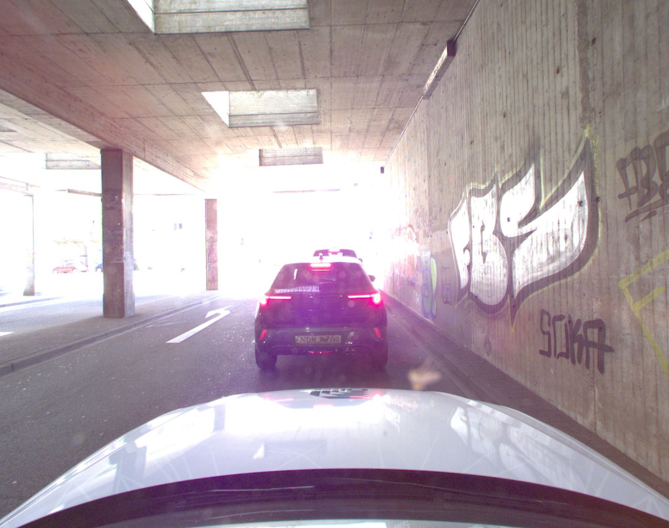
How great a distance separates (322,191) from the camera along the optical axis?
58.1ft

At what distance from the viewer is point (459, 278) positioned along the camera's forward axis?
18.9 ft

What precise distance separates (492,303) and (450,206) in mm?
2116

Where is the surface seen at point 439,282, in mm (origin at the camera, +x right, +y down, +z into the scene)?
(2023, 342, 6843)

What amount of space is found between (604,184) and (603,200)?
119 mm

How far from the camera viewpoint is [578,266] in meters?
2.95

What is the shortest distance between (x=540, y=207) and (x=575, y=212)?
0.49 m

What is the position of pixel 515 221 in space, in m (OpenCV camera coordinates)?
(2.04, -0.48, 3.95)

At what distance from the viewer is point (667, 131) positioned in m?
2.13

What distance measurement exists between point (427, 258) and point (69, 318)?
9228mm

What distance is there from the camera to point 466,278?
5.46 meters

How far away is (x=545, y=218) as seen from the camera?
337 cm

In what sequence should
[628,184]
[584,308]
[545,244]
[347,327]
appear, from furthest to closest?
1. [347,327]
2. [545,244]
3. [584,308]
4. [628,184]

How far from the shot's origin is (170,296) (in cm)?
1421

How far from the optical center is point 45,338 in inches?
253

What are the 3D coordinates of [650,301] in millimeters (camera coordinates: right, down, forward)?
(2058, 241, 2308)

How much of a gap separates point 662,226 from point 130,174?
1007 centimetres

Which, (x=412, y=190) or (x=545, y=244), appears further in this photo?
(x=412, y=190)

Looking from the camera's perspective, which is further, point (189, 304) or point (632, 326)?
point (189, 304)

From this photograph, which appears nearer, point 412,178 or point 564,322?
point 564,322

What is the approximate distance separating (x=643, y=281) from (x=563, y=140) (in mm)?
1391

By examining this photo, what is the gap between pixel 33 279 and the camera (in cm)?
1563

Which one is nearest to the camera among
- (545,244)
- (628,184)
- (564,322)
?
(628,184)
